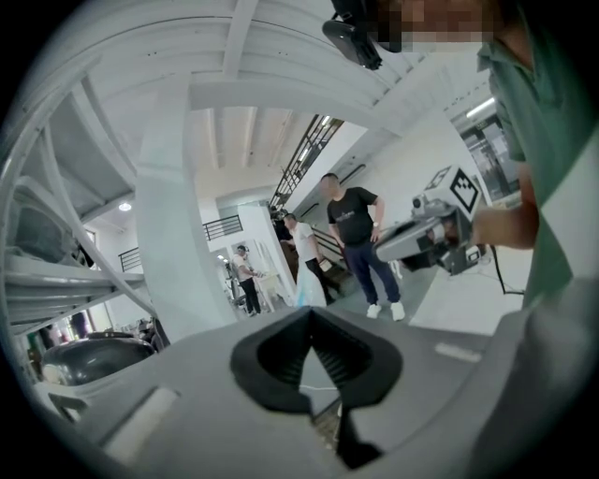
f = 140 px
I need the actual distance from the surface at (332,170) to the surface at (289,132), not the on-screen one. (in meters) Round it. 3.5
what is distance of the surface at (404,136) to the camera
(in meters) Round it. 2.2
Which has the lower depth value, the surface at (211,156) or the surface at (332,170)? surface at (332,170)
What is the depth separation between the surface at (189,200) and the surface at (289,132), the farther of the two? (in meters) Round it. 4.3
From the camera, how far is the surface at (330,244)? (in meters) Round it. 3.6
Tell me how far into the scene the surface at (180,246) sits, measured from the camera. (in meters) Round it. 0.4
How far is it from the surface at (211,156) over to the surface at (404,136)? (in meters) Round it. 6.2
